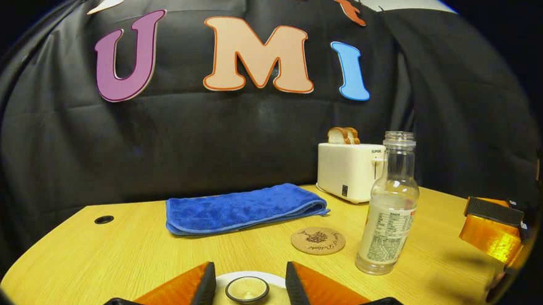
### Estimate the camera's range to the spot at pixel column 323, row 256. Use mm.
239 mm

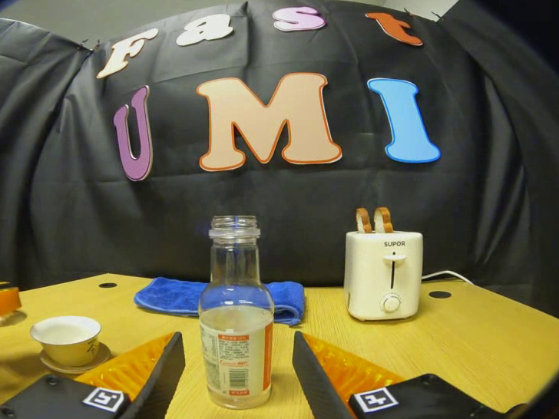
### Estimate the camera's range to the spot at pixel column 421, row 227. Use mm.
538 mm

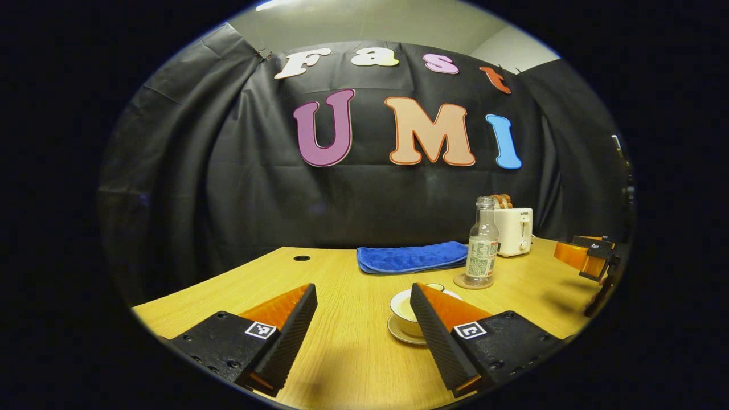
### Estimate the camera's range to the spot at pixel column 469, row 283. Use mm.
293 mm

